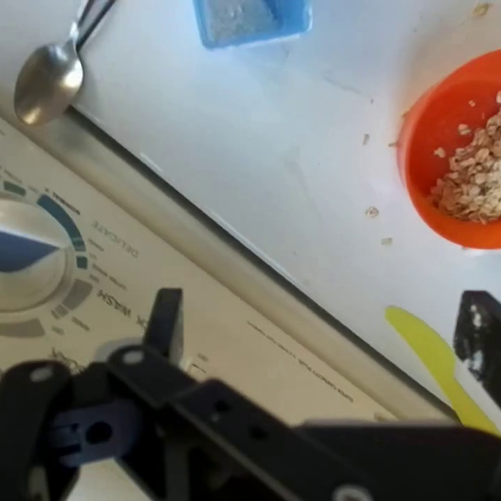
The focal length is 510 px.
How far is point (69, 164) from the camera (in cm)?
33.0
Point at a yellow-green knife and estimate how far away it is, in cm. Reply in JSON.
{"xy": [433, 362], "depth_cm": 39.5}
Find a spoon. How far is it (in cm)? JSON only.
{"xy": [50, 83], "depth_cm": 30.9}
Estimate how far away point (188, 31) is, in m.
0.32
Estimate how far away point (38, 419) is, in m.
0.09
